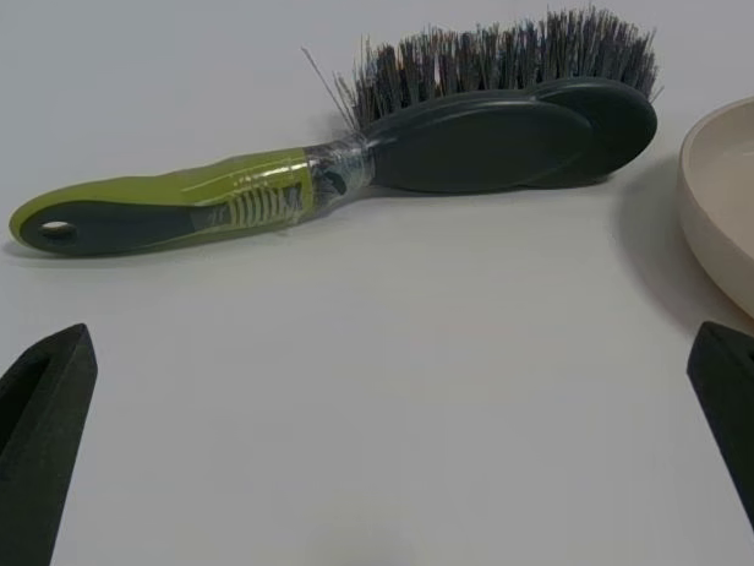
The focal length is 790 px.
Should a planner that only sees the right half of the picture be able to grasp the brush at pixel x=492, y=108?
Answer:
yes
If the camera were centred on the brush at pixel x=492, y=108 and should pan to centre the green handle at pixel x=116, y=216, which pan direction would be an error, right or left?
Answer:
right
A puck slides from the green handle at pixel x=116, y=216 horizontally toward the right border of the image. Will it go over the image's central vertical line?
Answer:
yes
